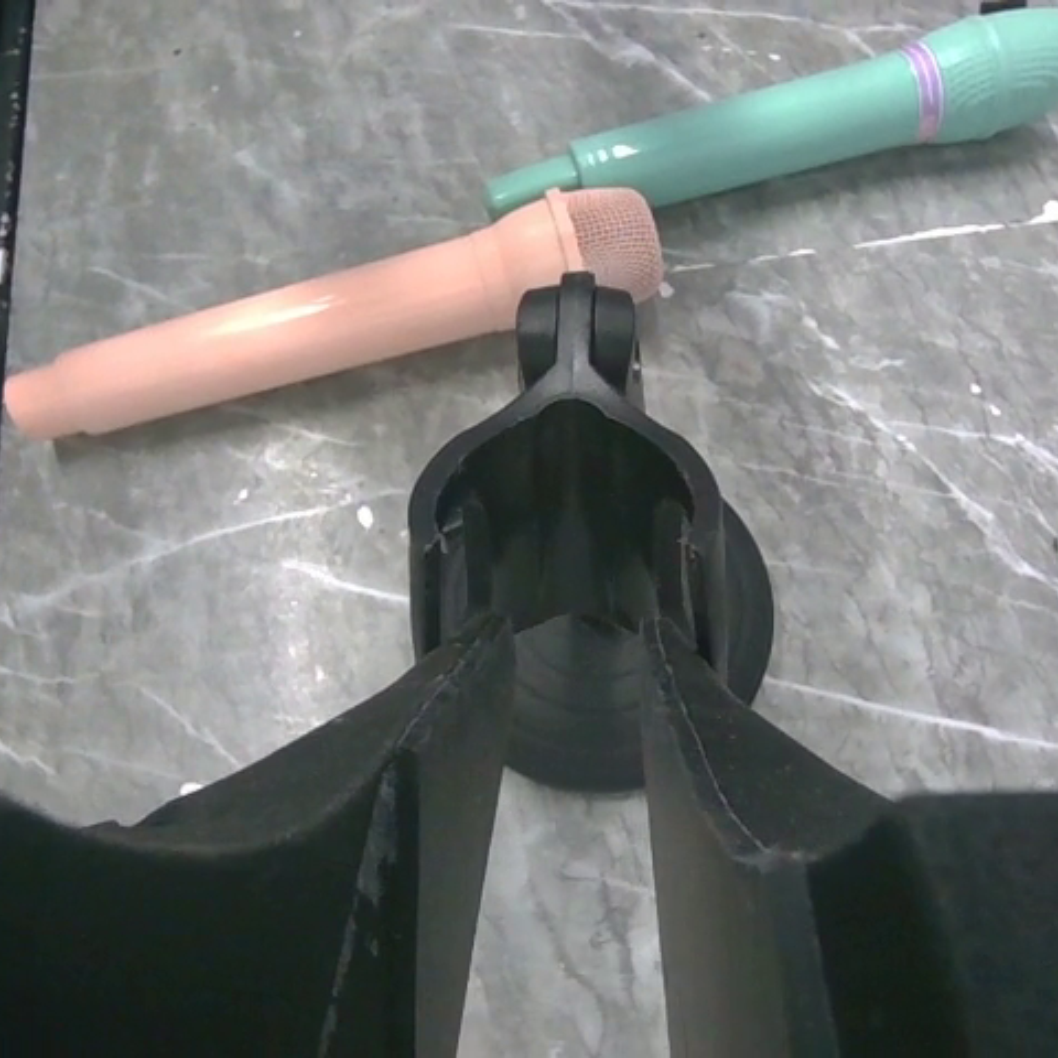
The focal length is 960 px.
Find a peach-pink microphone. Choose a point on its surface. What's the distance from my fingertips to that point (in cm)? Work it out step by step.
Where the fingertips would meet: pixel (564, 645), depth ≈ 14.9 cm
Peach-pink microphone: pixel (430, 296), depth ≈ 33.0 cm
Forward = object depth - fingertip depth = 33.0 - 14.9 = 18.1 cm
Right of the fingertips ≈ -5.3 cm
Down from the fingertips ≈ -9.8 cm
Straight-line distance = √(forward² + right² + down²) = √(18.1² + (-5.3)² + (-9.8)²) = 21.3 cm
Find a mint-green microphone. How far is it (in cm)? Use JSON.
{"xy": [990, 71], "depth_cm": 35.8}
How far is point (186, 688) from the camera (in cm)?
31.8
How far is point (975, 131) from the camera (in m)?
0.374
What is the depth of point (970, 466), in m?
0.342
